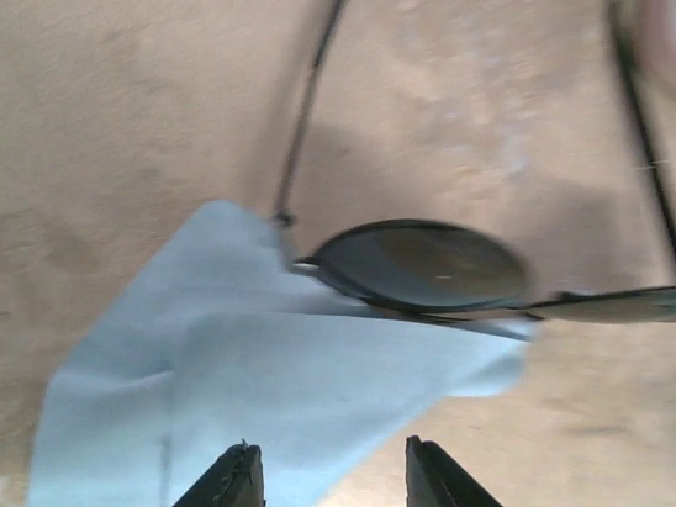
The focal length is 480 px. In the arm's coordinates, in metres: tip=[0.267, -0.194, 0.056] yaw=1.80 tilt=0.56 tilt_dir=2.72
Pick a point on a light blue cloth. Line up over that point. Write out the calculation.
Light blue cloth: pixel (221, 348)
Spot straight below the gripper: (275, 413)
Offset right in the image ≈ -0.015 m
Offset up in the image ≈ 0.019 m
Image right, in the arm's axes = (cos(yaw), sin(yaw)) = (cos(1.80), sin(1.80)) = (-0.227, 0.974)
Image up, in the arm's axes = (-sin(yaw), cos(yaw)) = (-0.974, -0.227)
Move = offset right * image right + offset up * image up = -0.015 * (-0.227, 0.974) + 0.019 * (-0.974, -0.227) = (-0.015, -0.019) m
Goal = tip + move = (0.267, -0.194) + (-0.015, -0.019) = (0.252, -0.213) m
Distance to move = sqrt((-0.015)^2 + (-0.019)^2) = 0.024 m
Lined up to begin with (within 0.02 m)? 0.024 >= 0.02, so no
